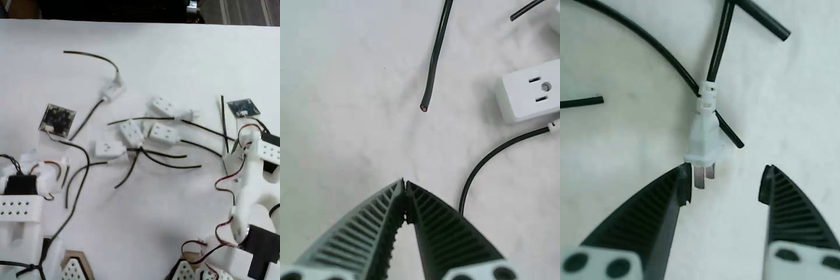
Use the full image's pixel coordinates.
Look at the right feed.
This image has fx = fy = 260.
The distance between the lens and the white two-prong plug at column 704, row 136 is 0.128 meters.
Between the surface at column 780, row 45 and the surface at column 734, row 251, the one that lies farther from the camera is the surface at column 734, row 251.
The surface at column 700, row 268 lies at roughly 0.175 meters from the camera.
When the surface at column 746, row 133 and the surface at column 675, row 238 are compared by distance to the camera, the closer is the surface at column 746, row 133.
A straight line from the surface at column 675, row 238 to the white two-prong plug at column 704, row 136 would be 0.077 meters long.
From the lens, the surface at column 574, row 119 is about 0.139 meters away.
